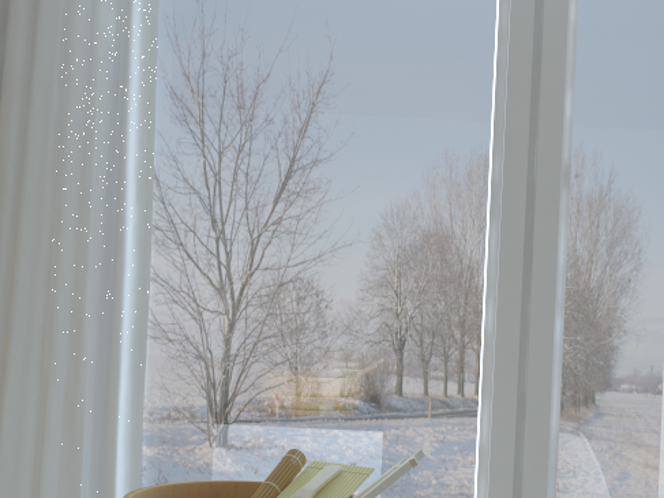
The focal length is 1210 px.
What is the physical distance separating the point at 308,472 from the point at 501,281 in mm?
1290

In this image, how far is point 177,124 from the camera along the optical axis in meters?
3.21

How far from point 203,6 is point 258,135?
1.23 ft

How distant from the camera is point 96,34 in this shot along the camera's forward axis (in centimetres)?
304

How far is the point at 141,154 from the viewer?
3.09 metres

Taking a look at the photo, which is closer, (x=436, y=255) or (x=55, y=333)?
(x=55, y=333)

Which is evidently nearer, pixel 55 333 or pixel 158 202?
pixel 55 333

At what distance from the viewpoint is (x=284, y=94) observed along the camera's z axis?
126 inches

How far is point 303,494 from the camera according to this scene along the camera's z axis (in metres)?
1.89

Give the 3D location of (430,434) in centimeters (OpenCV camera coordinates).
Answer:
(26, 49, 317)

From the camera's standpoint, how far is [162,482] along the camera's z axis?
318 centimetres

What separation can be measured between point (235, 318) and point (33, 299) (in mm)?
520

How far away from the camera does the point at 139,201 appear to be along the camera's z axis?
121 inches

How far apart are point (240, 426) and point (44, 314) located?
0.59 metres

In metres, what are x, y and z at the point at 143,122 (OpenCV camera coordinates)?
(-0.48, -0.32, 3.09)

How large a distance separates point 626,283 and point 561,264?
18 centimetres

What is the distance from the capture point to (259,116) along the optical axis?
3207 mm

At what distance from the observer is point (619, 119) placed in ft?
10.5

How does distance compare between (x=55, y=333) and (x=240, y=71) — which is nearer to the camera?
(x=55, y=333)

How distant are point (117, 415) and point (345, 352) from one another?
610 millimetres

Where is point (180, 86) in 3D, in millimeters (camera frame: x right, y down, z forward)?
(-401, -430, 3215)
